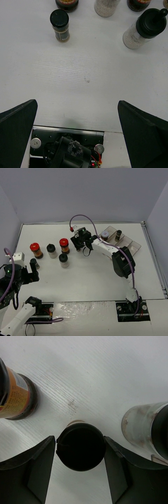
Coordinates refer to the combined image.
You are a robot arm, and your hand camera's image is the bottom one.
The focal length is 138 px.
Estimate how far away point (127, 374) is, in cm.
21.6
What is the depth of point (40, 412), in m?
0.213
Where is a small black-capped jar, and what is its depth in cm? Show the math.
Position in the image: (80, 446)
Endpoints: (64, 429), (98, 464)
Size in pixels = √((98 - 64)² + (464 - 429)²) = 49 px
Physical size ≈ 4.0 cm
Depth = focal length · physical size / size in pixels = 138 · 4.0 / 49 = 11.3 cm
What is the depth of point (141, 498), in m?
0.061
